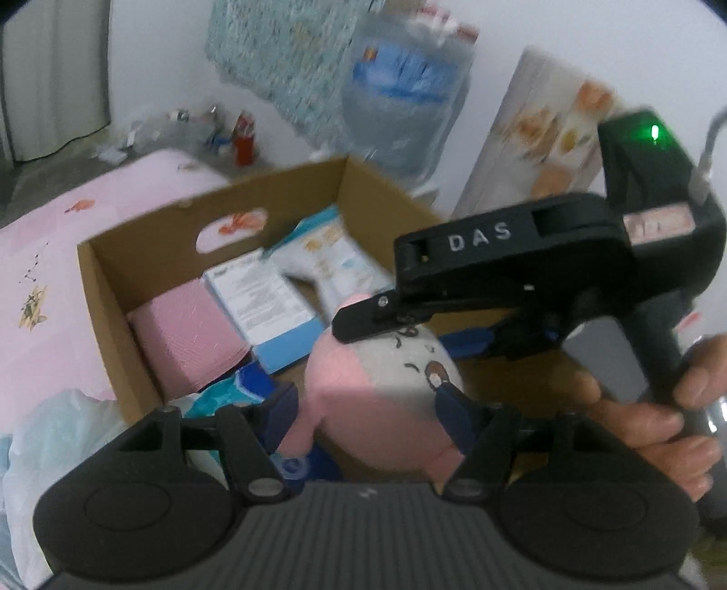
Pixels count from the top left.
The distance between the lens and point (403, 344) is 158 millimetres.
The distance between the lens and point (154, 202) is 398 millimetres.
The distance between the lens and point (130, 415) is 128 millimetres.
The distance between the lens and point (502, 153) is 533 millimetres.
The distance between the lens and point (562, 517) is 45 millimetres.
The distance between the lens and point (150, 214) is 226 millimetres.
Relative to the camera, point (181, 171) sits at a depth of 462 millimetres.
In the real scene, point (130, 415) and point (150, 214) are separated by 172 millimetres, point to point.
